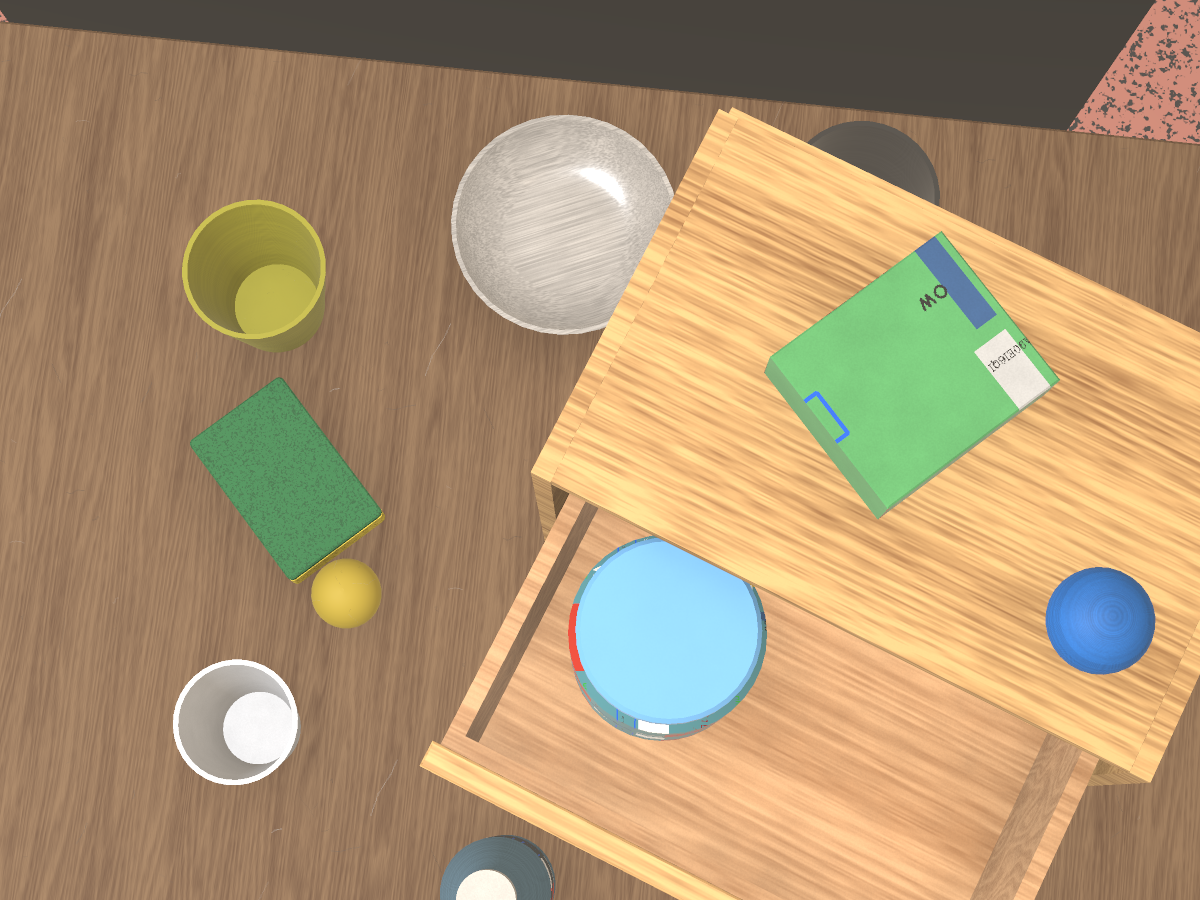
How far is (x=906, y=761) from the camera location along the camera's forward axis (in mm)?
1009

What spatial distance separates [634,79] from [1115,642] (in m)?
1.263

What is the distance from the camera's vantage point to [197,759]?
1211 mm

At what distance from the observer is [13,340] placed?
133.3 centimetres

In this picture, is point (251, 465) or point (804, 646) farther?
point (251, 465)

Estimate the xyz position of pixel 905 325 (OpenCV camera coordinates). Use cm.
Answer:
(12.8, -5.2, 87.6)

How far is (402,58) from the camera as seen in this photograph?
202.9 centimetres

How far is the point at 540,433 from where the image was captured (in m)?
1.323

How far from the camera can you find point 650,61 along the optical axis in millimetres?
1965

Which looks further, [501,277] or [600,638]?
[501,277]

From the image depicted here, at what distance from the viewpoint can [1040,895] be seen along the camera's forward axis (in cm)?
127.4

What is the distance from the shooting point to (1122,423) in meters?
0.903

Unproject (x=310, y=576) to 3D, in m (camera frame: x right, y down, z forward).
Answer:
(-0.181, 0.079, 1.307)

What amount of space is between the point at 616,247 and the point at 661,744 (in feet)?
1.400

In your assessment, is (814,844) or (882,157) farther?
(882,157)

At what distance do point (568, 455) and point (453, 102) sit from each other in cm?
51.9

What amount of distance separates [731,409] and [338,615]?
0.437 metres
